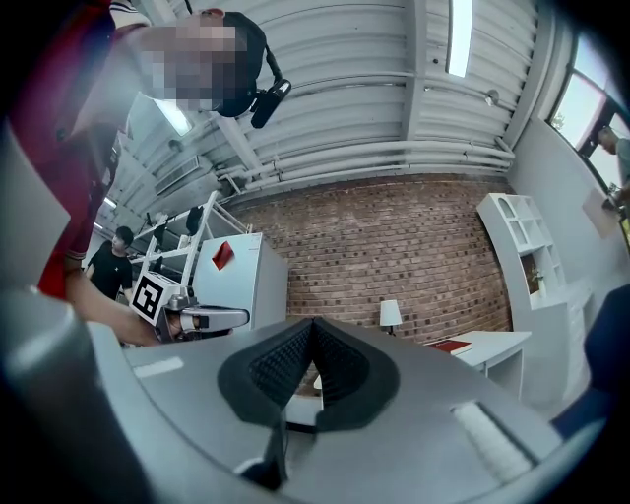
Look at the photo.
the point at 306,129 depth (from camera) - 4.8 feet
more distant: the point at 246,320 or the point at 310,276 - The point at 310,276
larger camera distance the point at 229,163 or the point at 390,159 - The point at 229,163
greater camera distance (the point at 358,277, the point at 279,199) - The point at 279,199
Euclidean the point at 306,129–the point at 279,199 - 3.1 feet
